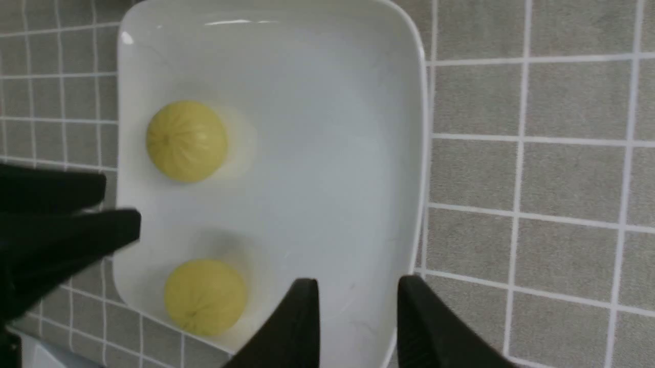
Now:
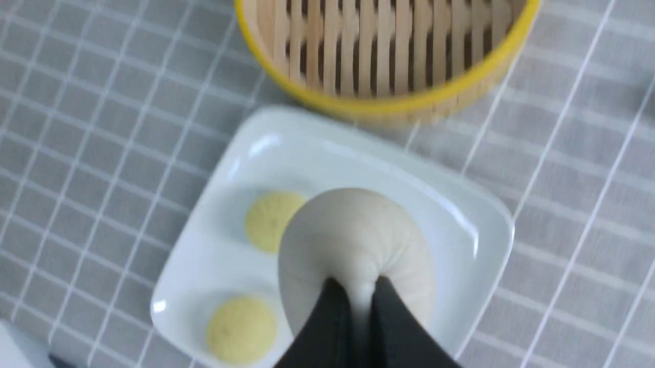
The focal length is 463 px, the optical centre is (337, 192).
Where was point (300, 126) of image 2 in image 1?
[179, 24]
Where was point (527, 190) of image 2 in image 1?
out of view
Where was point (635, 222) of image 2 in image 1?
out of view
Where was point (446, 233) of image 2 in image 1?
[359, 71]
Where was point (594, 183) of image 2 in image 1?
out of view
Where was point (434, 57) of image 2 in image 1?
out of view
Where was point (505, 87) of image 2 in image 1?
out of view
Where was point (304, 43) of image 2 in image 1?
out of view
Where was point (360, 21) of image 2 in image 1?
out of view
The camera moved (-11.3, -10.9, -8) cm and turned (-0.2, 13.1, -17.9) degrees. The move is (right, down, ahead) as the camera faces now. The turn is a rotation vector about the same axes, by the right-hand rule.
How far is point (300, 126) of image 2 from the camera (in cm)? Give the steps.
In image 1: (179, 24)
Lens distortion: small
With the camera's turn undone = (179, 24) rotated by (0.2, -13.1, 17.9) degrees = (119, -56)
Disparity in y = -56 - 126 = -182 px
Pixels from centre = -56 - 192 = -248 px
Depth = (focal length * move down - pixels from centre * move ahead) / disparity = (463 * (-10.9) - (-248) * (-8)) / (-182) = (-5046.7 - 1984) / (-182) = -7030.7 / (-182) = 38.6 cm
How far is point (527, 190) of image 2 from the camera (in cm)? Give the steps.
In image 1: out of view, so can't triangulate
Estimated depth: about 35.6 cm
